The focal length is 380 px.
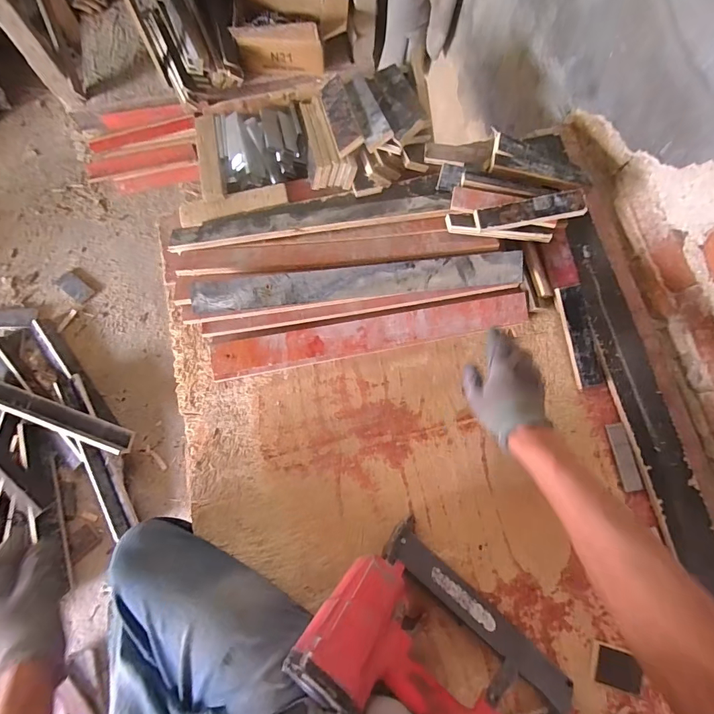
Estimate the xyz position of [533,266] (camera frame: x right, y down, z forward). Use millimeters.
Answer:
(293, -150, 635)

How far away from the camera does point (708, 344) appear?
1.988 feet

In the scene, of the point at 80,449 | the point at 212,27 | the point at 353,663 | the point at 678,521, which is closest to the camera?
the point at 353,663

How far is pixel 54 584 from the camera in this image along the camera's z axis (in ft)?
3.813

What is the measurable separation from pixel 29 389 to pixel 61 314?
0.281 meters

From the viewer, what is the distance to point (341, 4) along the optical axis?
136.6 centimetres

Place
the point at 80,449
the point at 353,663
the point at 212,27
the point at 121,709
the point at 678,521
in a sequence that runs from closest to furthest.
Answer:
the point at 353,663, the point at 121,709, the point at 678,521, the point at 80,449, the point at 212,27

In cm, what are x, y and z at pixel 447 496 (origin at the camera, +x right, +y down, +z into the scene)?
(14.0, 21.5, 58.8)

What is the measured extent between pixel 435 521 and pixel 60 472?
1.252 metres

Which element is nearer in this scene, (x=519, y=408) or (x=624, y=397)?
(x=519, y=408)

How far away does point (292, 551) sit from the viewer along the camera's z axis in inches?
22.52

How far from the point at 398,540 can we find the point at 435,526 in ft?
0.256

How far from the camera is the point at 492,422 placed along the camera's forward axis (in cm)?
45.8

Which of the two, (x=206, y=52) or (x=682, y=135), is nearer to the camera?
(x=682, y=135)

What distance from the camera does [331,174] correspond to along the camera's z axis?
682 mm

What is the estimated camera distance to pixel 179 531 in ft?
1.852

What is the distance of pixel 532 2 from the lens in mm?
774

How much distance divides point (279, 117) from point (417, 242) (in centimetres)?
36.1

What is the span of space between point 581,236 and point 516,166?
172 millimetres

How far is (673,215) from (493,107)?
1.914ft

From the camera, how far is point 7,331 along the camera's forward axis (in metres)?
1.352

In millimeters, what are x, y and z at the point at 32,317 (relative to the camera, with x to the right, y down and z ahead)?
(-1146, -139, 1352)
